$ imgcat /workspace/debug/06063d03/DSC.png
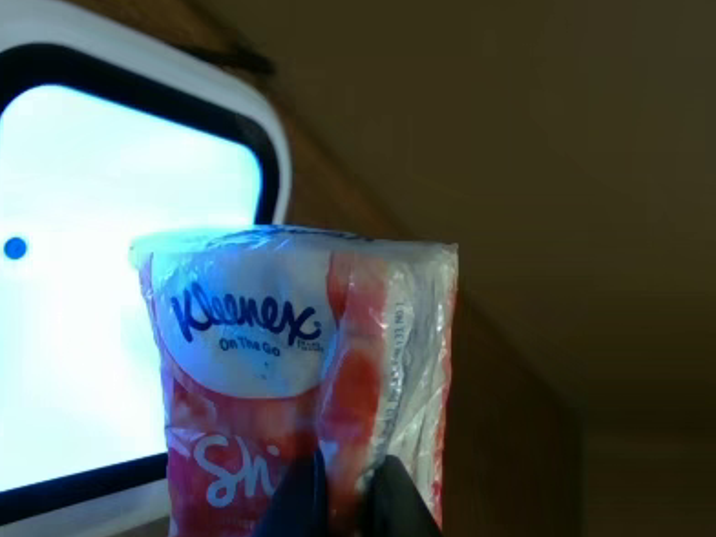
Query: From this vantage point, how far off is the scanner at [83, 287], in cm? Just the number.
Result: 11.0
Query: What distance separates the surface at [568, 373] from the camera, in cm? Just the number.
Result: 57.5
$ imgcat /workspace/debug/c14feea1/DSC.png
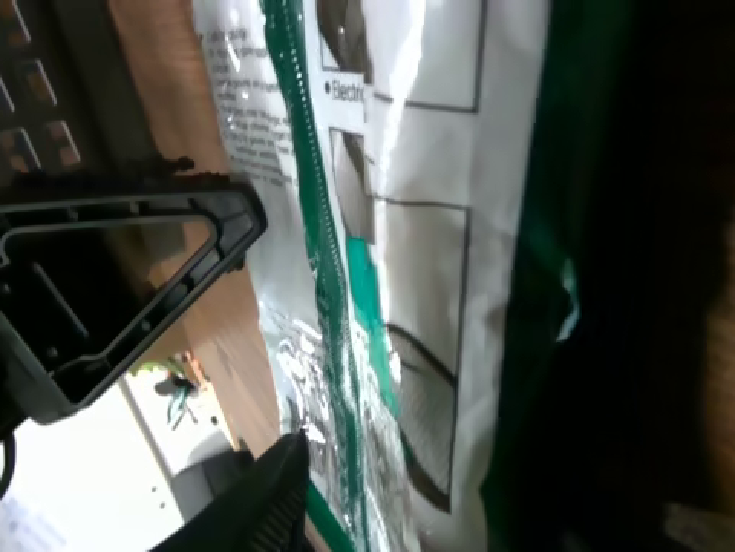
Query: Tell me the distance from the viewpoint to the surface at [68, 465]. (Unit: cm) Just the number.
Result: 221.4
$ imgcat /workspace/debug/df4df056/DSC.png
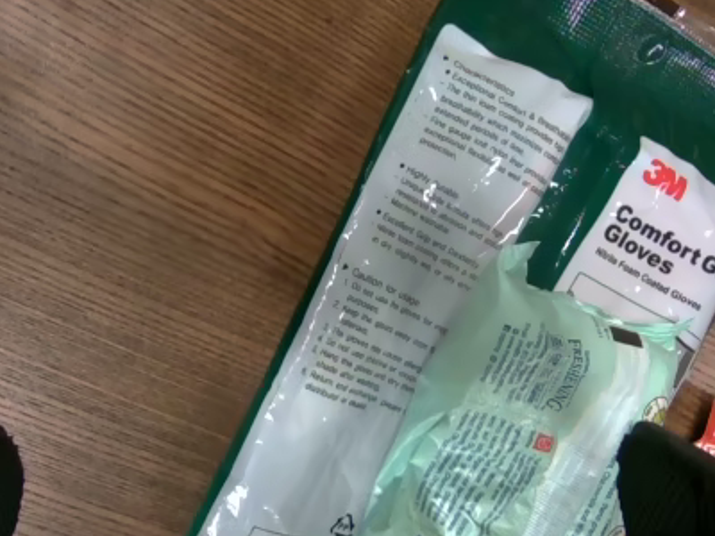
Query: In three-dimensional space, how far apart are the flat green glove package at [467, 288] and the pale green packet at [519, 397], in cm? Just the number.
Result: 4.2
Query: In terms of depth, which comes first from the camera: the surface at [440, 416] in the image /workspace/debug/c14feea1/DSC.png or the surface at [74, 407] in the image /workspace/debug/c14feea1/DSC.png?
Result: surface at [440, 416] in the image /workspace/debug/c14feea1/DSC.png
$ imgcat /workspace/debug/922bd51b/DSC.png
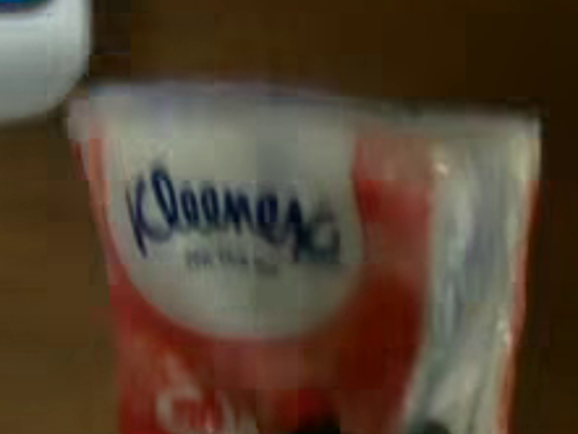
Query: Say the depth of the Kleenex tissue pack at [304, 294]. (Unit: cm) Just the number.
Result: 9.3
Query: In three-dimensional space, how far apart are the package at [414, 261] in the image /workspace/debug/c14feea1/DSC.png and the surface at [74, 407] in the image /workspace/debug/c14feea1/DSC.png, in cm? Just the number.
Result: 13.0
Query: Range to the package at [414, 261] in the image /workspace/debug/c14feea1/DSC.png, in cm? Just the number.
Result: 5.9
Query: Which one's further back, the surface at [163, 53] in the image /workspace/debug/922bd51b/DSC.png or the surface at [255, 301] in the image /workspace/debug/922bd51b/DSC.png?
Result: surface at [163, 53] in the image /workspace/debug/922bd51b/DSC.png
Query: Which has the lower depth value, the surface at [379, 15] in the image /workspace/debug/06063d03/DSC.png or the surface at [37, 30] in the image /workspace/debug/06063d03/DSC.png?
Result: surface at [37, 30] in the image /workspace/debug/06063d03/DSC.png
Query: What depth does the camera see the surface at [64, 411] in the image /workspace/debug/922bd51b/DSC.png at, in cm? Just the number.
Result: 32.1
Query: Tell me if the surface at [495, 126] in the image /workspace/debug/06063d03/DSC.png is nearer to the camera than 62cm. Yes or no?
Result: yes
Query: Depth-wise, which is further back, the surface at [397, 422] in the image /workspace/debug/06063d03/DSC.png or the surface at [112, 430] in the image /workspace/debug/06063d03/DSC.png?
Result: surface at [112, 430] in the image /workspace/debug/06063d03/DSC.png
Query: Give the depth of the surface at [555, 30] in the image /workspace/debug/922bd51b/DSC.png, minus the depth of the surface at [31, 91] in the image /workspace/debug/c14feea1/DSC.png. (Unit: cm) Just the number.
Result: 16.0
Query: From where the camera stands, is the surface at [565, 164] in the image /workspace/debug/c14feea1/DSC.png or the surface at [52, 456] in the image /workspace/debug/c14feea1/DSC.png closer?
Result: surface at [565, 164] in the image /workspace/debug/c14feea1/DSC.png
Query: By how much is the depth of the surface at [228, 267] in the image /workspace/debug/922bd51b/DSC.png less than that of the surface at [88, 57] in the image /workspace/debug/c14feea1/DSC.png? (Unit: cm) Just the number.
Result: 23.0
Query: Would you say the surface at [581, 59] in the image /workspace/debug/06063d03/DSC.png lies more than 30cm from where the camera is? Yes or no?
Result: no
